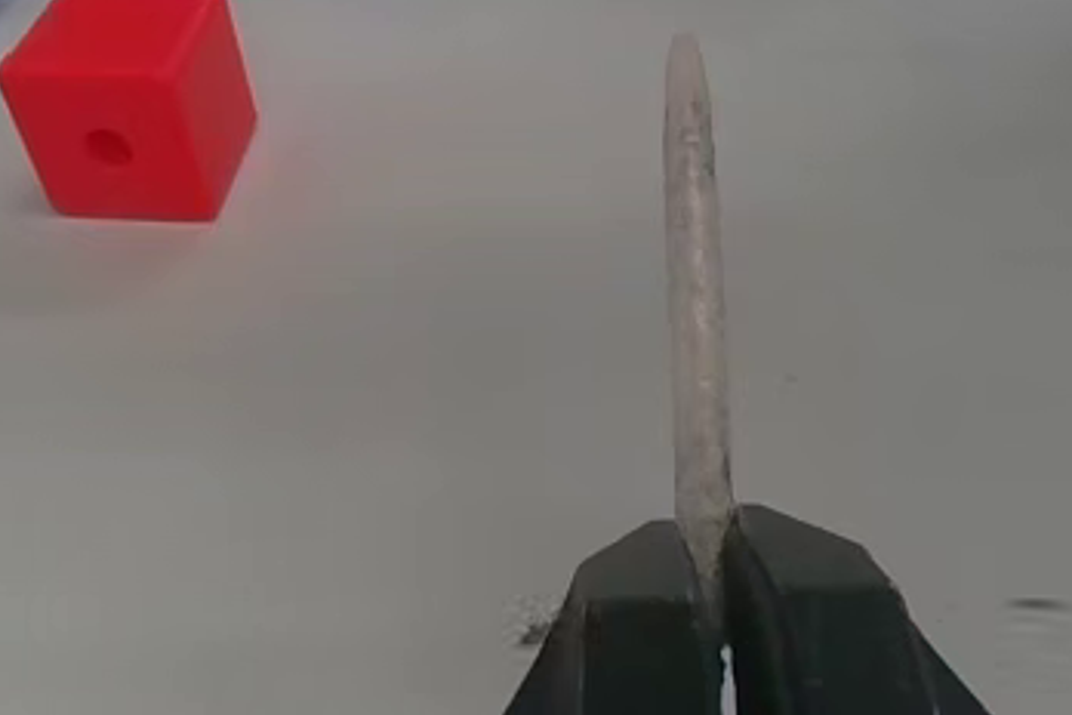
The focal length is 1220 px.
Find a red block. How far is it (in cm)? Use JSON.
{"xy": [124, 84], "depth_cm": 18.9}
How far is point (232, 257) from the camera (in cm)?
20.4
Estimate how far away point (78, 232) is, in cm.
20.8
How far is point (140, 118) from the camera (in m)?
0.193
